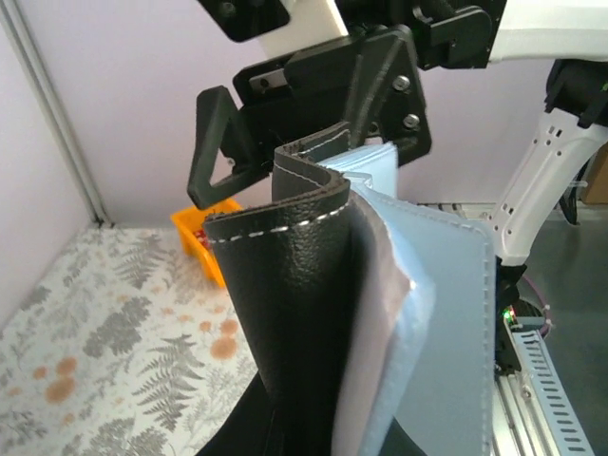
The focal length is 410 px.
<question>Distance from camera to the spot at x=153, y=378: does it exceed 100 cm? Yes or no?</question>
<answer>no</answer>
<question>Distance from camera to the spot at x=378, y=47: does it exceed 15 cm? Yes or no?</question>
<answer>yes</answer>
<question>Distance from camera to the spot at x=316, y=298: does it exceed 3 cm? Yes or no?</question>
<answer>yes</answer>
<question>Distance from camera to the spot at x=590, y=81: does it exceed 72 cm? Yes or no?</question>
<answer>no</answer>
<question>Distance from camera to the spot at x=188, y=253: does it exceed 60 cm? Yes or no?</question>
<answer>yes</answer>
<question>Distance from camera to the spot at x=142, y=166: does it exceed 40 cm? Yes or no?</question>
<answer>yes</answer>
